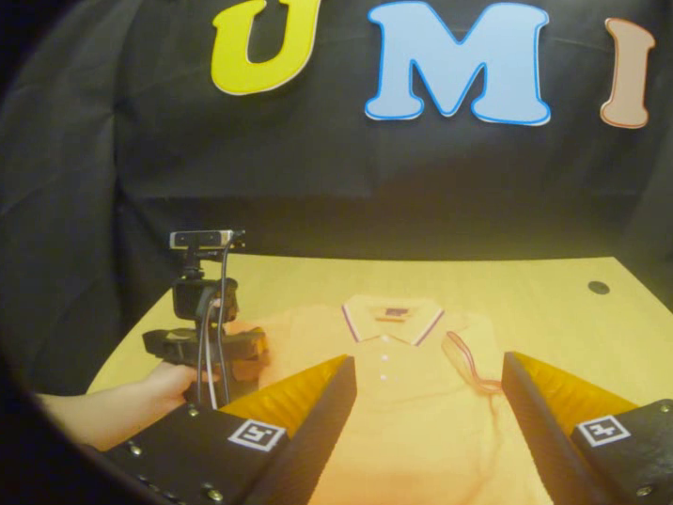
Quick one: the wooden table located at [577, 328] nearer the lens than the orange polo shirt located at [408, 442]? No.
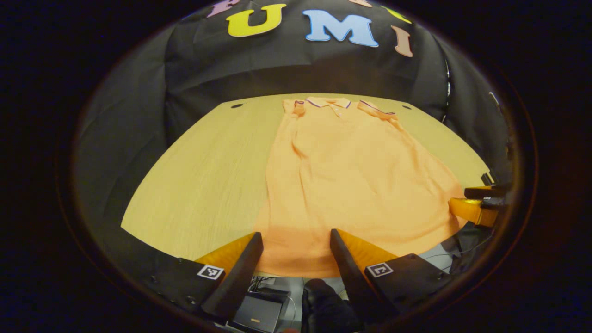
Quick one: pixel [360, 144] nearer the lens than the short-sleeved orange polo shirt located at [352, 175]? No.
